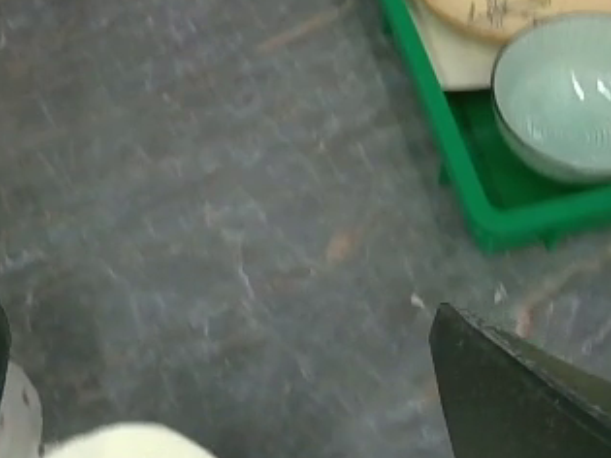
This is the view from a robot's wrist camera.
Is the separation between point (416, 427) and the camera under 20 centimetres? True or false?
False
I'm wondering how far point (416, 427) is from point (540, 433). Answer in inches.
Around 12.8 inches
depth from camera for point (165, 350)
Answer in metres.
Around 0.444 metres
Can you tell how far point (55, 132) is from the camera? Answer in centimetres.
Around 52.1 centimetres
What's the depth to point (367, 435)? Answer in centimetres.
Around 41.7 centimetres
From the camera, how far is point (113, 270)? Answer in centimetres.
Around 47.0 centimetres
